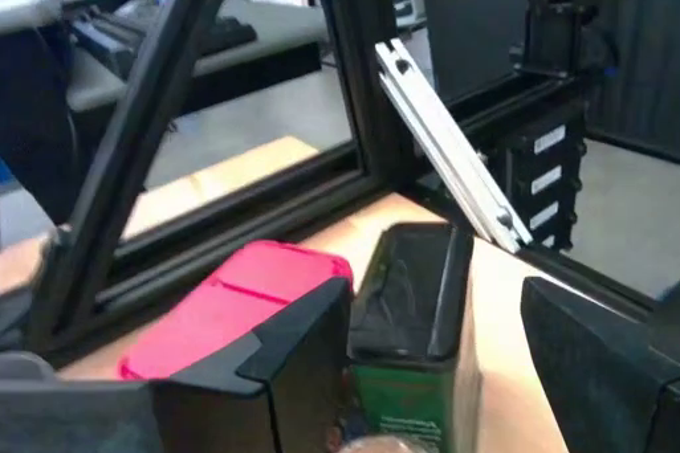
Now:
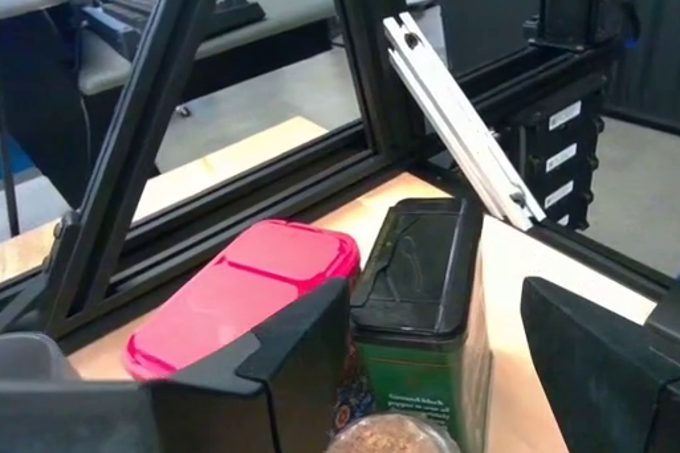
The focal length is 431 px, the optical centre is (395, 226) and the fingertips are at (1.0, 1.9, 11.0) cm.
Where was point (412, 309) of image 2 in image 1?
[405, 333]
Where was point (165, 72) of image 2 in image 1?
[162, 86]
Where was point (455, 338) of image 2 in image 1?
[447, 361]
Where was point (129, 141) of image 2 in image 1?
[124, 154]
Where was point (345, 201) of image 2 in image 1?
[336, 222]
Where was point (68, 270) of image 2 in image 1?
[54, 289]
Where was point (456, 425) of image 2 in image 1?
[447, 449]
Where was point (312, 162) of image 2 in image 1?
[302, 181]
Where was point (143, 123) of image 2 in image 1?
[139, 137]
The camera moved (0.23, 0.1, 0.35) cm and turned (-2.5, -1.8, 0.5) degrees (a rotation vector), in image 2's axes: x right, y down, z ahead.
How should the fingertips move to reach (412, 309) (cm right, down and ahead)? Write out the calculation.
Match in image 1: (405, 333)
Lens distortion: small
Without the rotation = (405, 333) rotated by (2.5, 1.8, -0.5) degrees = (419, 313)
Shift in x = 419 - 412 = 7 px, too small to triangulate
Depth ~ 10.8 cm
Right of the camera = (x - centre x) * depth / focal length = (412 - 395) * 10.8 / 431 = 0.4 cm
Down from the camera = (y - centre y) * depth / focal length = (309 - 226) * 10.8 / 431 = 2.1 cm
Offset = (right, down, depth) - fingertips = (0.4, 2.1, 10.8) - (1.0, 1.9, 11.0) = (-0.6, 0.2, -0.2) cm
Between the fingers? yes
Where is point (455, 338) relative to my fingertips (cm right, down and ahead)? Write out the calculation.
Match in image 1: (447, 361)
Lens distortion: small
Without the rotation = (447, 361) rotated by (2.5, 1.8, -0.5) degrees = (461, 341)
Shift in x = 461 - 455 = 6 px, too small to triangulate
Depth ~ 10.2 cm
Right of the camera = (x - centre x) * depth / focal length = (455 - 395) * 10.2 / 431 = 1.4 cm
Down from the camera = (y - centre y) * depth / focal length = (338 - 226) * 10.2 / 431 = 2.7 cm
Offset = (right, down, depth) - fingertips = (1.4, 2.7, 10.2) - (1.0, 1.9, 11.0) = (0.4, 0.8, -0.8) cm
Between the fingers? yes
